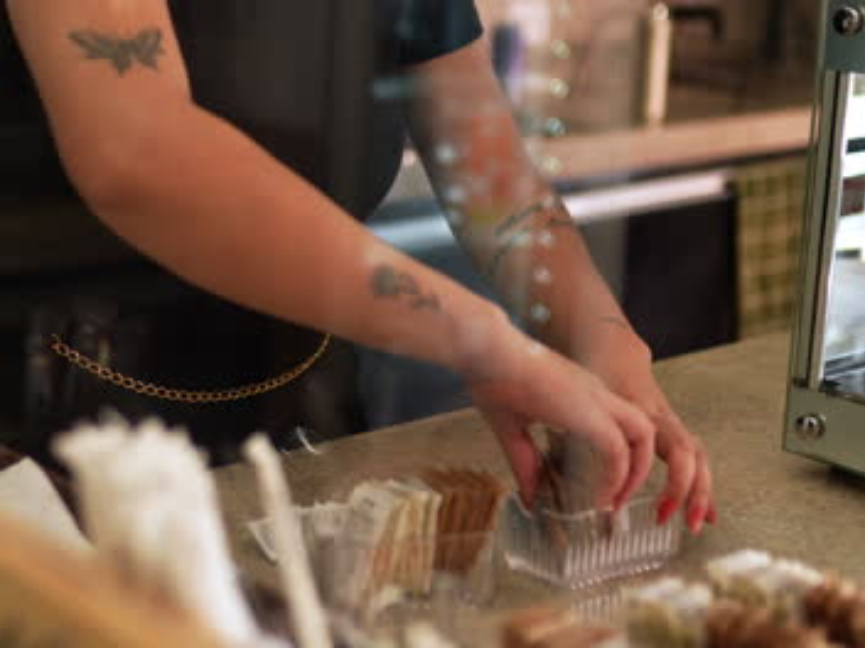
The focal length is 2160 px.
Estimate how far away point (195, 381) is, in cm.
177.2
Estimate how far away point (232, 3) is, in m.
1.645
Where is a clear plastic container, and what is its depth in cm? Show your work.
Pixel: (588, 543)
Edge pixels: (504, 546), (679, 538)
Size in the image = sqrt((679 - 504)^2 + (546 - 538)^2) = 175 px
Physical size: about 12.0 cm
Distance from the camera = focal length * physical size / size in the image = 2160 * 12.0 / 175 = 148.1 cm
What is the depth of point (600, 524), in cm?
148.4
